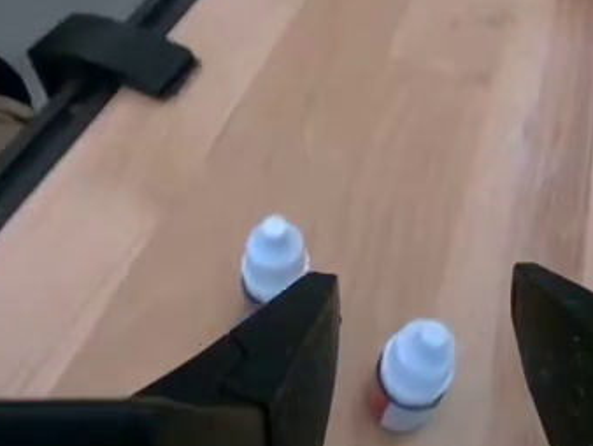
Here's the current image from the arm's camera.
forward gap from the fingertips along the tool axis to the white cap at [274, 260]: 1.1 inches
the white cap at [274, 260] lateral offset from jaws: left by 1.4 inches
